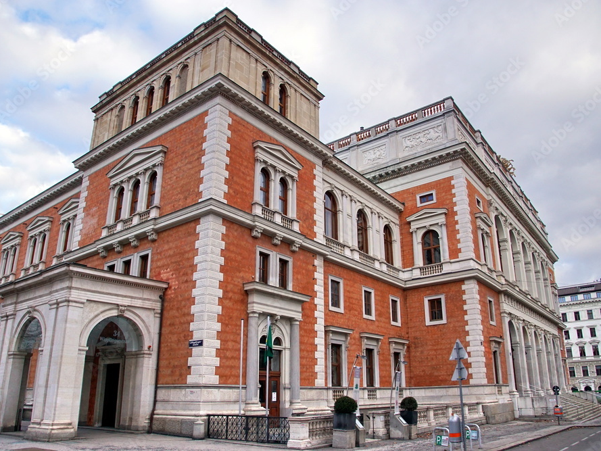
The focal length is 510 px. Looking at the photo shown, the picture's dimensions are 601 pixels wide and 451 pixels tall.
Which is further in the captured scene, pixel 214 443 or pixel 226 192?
pixel 226 192

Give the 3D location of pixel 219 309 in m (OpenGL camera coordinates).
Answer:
(-3.28, -3.38, -20.52)

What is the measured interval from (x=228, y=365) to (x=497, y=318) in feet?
74.4

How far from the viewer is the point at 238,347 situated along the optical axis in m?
20.9

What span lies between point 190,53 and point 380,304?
18830mm

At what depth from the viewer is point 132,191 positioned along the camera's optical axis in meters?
26.4

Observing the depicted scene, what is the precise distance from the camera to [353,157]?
41.4 meters

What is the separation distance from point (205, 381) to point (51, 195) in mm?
23024

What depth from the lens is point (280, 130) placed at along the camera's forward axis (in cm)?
2661

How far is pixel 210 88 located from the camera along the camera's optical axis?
23.2 m

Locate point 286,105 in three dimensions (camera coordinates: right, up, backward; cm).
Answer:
(-79, 665, -2823)

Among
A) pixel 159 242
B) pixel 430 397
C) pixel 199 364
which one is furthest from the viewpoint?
pixel 430 397

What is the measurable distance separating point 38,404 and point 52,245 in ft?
61.0

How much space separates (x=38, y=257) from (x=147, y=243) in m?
16.5

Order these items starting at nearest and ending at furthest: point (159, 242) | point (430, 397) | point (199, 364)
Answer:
point (199, 364) < point (159, 242) < point (430, 397)

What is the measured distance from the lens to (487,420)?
29.1m

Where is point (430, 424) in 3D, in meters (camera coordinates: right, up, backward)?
(5.72, -8.74, -22.29)

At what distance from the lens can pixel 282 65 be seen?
28.0m

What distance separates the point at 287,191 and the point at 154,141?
729cm

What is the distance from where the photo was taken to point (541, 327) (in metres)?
45.8

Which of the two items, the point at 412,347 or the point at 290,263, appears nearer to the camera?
the point at 290,263

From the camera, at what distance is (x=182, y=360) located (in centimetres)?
2019

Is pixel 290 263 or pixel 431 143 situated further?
pixel 431 143
